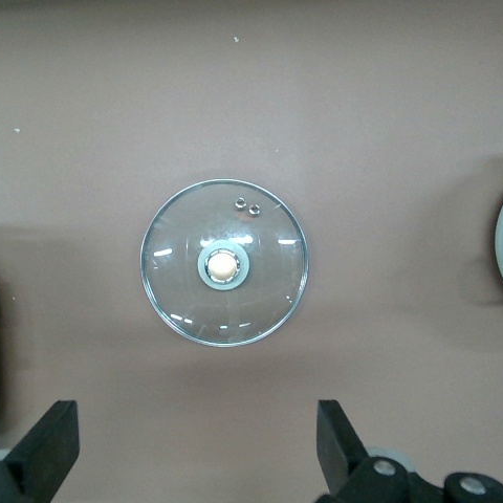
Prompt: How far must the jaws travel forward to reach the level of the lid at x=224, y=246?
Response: Approx. 15.7 in.

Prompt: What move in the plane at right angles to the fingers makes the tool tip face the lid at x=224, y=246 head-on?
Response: 0.4 in to the right, 1.6 in up.

